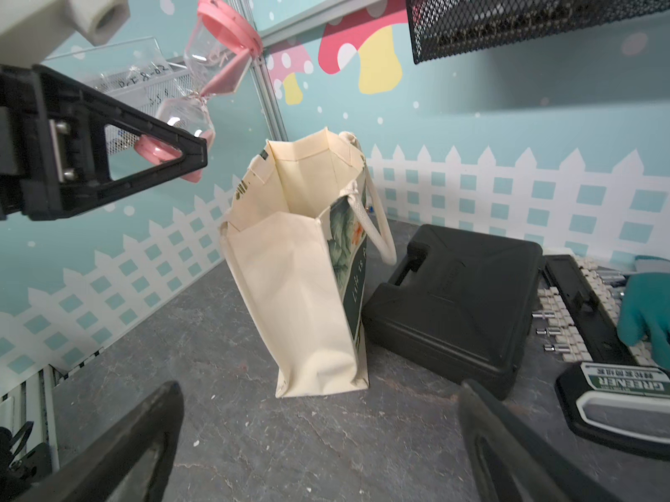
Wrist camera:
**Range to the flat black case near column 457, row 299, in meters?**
0.391

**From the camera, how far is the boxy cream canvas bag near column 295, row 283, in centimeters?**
31.9

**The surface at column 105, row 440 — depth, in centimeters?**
6.7

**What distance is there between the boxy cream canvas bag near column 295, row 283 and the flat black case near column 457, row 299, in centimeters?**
22.3

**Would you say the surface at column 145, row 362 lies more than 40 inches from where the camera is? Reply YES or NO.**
NO

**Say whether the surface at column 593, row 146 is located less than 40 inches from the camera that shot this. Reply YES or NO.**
YES

